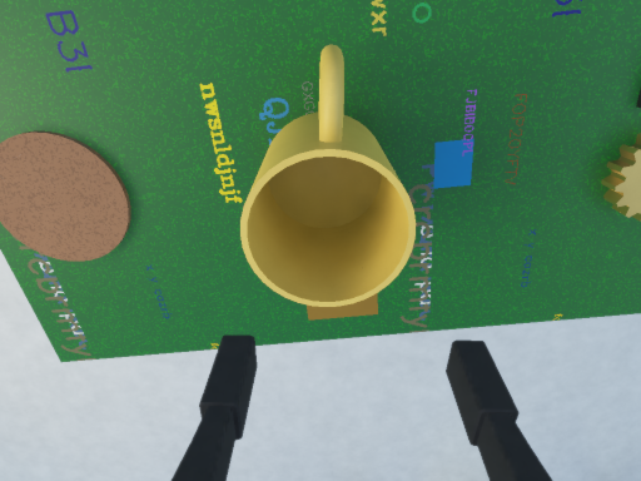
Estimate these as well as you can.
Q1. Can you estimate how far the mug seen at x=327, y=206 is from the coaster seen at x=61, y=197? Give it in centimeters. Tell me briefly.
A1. Around 17.0 cm.

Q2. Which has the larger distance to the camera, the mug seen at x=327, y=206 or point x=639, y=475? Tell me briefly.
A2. That would be point x=639, y=475.

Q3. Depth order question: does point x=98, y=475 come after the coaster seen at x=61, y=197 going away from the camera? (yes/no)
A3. Yes

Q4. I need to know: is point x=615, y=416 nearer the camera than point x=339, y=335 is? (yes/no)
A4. No

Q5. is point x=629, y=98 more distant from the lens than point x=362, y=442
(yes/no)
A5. No

